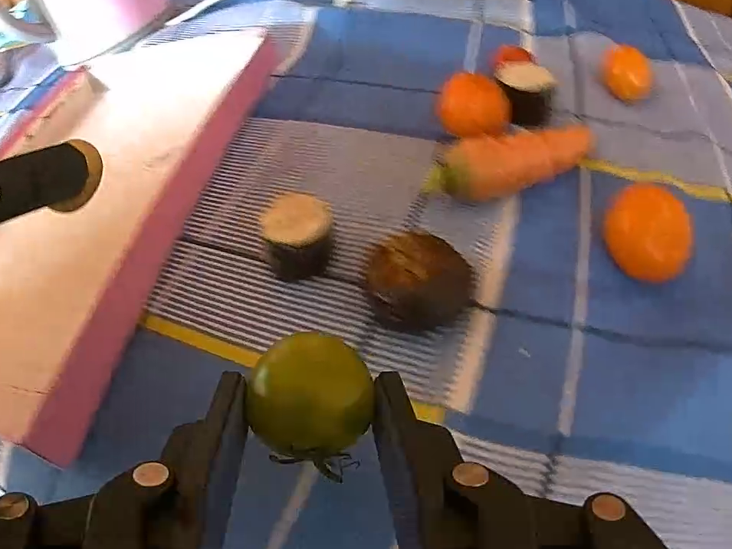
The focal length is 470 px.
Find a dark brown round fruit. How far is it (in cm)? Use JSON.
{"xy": [419, 280], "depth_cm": 16.1}
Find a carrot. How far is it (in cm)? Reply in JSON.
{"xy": [519, 162], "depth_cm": 19.3}
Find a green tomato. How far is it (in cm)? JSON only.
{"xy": [310, 395], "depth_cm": 10.3}
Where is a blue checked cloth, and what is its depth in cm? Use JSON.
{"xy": [664, 414], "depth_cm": 12.2}
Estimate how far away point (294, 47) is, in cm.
33.8
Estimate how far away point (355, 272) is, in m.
0.19
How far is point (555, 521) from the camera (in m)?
0.07
